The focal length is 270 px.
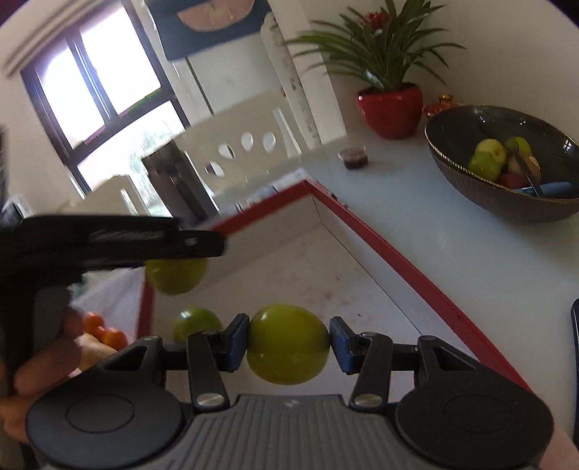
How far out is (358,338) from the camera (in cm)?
9.9

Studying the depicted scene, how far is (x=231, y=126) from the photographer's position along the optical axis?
2.254 ft

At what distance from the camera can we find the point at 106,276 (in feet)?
1.773

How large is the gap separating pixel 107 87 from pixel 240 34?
119.3 cm

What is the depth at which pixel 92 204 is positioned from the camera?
2.194ft

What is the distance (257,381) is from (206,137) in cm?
67.5

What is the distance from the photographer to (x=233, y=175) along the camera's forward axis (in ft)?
2.411

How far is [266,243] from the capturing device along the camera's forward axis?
32.7cm

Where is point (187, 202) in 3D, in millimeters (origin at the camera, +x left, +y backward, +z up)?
(177, -435, 91)

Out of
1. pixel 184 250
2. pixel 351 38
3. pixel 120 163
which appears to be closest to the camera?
pixel 184 250

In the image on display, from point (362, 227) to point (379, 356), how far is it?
5.81 inches

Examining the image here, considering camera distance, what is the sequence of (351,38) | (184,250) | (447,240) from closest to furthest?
(184,250), (447,240), (351,38)

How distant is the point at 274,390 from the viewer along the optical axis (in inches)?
7.74

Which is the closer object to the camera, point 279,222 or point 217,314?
point 217,314

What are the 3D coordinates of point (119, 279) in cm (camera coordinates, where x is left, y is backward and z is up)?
(31.4, -42.3, -4.4)

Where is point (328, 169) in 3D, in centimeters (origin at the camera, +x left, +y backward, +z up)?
(-7.4, -51.3, 17.0)

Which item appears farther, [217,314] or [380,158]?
[380,158]

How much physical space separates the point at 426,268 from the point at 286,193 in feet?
0.573

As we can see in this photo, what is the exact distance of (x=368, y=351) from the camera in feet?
0.265

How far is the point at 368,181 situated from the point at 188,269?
0.348m

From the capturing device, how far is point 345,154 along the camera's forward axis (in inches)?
18.97

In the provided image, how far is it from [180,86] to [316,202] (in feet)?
5.761

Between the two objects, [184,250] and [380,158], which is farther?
[380,158]
